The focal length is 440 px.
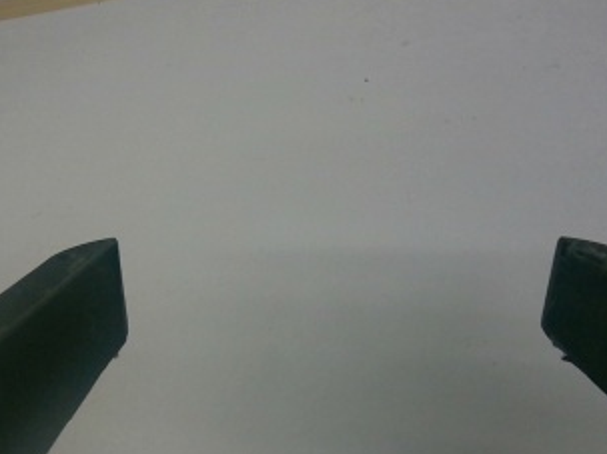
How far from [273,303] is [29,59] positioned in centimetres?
32.0

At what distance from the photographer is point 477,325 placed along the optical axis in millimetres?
154

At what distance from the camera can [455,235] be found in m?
0.175

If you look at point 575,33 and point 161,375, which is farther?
point 575,33

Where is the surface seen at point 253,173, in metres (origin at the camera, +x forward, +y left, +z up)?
(0.218, 0.025, 0.027)

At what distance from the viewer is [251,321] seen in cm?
17.4

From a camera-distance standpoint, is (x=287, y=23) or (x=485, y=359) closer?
(x=485, y=359)

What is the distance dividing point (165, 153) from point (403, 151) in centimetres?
12.9

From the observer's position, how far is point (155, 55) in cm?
30.2

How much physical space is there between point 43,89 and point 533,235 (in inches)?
13.09

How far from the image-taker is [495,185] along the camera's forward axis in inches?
7.23

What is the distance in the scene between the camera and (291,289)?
0.178m

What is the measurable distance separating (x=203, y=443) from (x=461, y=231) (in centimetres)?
12.6

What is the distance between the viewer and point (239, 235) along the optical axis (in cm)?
19.9

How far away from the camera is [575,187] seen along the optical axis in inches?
6.90

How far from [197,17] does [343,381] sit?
281 mm

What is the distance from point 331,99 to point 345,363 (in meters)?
0.141

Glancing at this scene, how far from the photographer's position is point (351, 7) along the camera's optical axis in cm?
27.8

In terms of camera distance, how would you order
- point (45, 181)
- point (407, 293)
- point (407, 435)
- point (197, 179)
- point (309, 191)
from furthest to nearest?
1. point (45, 181)
2. point (197, 179)
3. point (309, 191)
4. point (407, 293)
5. point (407, 435)

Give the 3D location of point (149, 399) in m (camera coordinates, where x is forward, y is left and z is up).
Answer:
(0.165, 0.059, -0.066)

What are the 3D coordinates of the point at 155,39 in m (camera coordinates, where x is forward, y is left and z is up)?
(0.313, 0.108, 0.138)

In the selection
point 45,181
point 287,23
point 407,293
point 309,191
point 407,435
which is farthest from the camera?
point 287,23

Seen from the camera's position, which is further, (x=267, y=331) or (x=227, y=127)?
(x=227, y=127)
